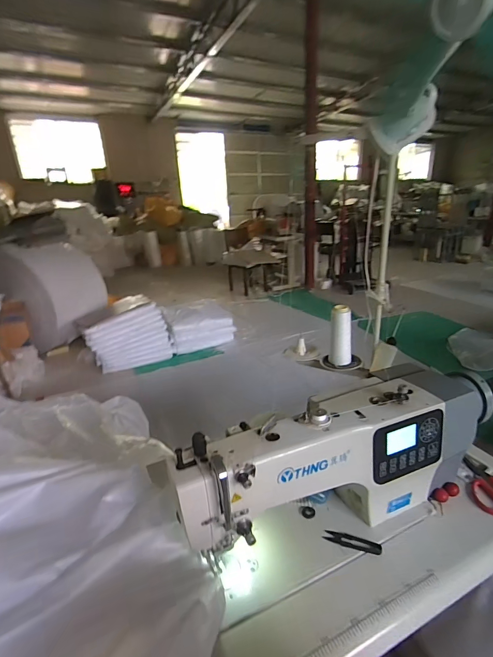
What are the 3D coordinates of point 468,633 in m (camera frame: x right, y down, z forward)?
(0.521, 0.720, 0.741)

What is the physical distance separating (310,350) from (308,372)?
4.349 feet

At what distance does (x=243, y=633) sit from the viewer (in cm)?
49.9

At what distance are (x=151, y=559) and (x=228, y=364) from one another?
237.0cm

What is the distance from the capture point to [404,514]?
63.2cm

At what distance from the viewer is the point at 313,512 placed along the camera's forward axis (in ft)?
2.117

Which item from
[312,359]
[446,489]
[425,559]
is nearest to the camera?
[425,559]

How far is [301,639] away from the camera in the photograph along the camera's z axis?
48.5 centimetres

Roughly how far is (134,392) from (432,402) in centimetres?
233.8

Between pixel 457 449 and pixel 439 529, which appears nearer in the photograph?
pixel 439 529

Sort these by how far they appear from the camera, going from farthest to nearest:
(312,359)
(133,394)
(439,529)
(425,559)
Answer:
(133,394) > (312,359) > (439,529) > (425,559)

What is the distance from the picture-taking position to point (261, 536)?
60.6cm

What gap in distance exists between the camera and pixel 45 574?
0.503 m

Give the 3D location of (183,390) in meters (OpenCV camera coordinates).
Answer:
(-0.456, 0.481, 2.650)

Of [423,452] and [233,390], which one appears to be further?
[233,390]

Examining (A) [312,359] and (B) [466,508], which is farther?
(A) [312,359]

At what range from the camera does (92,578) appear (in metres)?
0.486

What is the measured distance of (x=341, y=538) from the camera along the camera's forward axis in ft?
1.932

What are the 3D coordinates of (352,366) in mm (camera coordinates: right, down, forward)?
(314, 118, 1023)

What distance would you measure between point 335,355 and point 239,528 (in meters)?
0.664

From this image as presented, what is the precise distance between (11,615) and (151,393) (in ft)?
7.157

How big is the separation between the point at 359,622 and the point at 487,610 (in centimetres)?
49.5

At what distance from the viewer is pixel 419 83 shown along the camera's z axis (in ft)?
2.272
